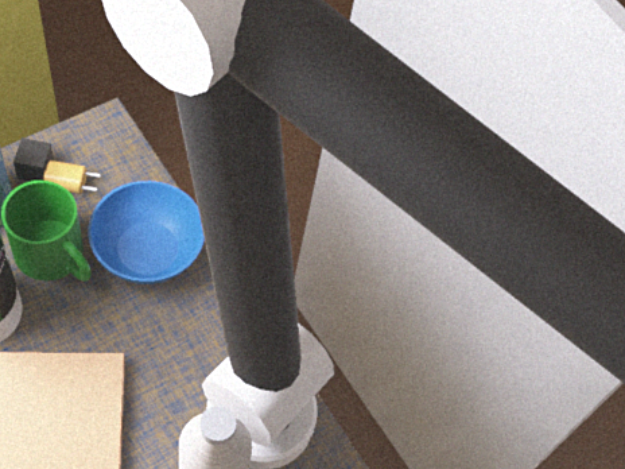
The box located at (26, 458) is how far from the camera? Answer in a sentence.
=> In this image, the depth of the box located at (26, 458) is roughly 96.7 cm.
Depth estimate for the mug located at (43, 221), please. Answer in a sentence.
=> The camera sees the mug located at (43, 221) at a depth of 112.0 cm.
Along the viewing direction, how far away is the bottle located at (213, 464)? Answer in a sentence.
=> The bottle located at (213, 464) appears at a camera distance of 85.1 cm.
The point at (115, 254) — depth? Answer in a sentence.
=> Along the camera's viewing axis, the point at (115, 254) is 110.6 cm out.
Who is nearer to the camera, the point at (604, 360) or the point at (387, 280)? Answer in a sentence.
=> Comparing the point at (604, 360) with the point at (387, 280), the nearer to the camera is the point at (604, 360).
